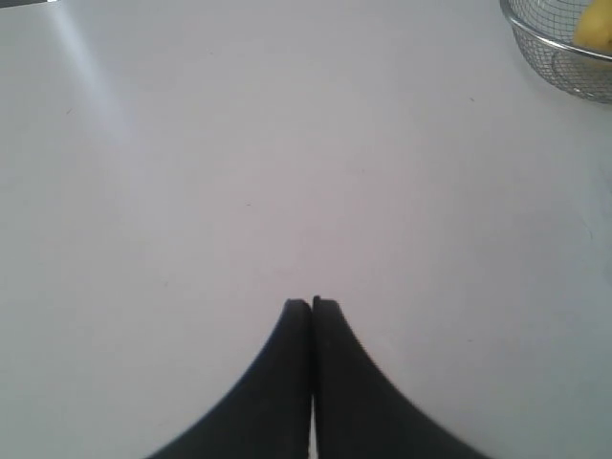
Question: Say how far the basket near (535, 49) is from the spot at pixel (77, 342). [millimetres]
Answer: About 359 millimeters apart.

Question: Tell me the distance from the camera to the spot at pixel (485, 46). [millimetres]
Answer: I'd say 454 millimeters.

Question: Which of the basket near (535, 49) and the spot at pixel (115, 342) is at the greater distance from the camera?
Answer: Farther: the basket near (535, 49)

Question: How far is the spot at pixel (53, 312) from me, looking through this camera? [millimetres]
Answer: Approximately 279 millimeters.

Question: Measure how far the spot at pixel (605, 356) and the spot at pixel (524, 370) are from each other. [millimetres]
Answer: 39 millimeters

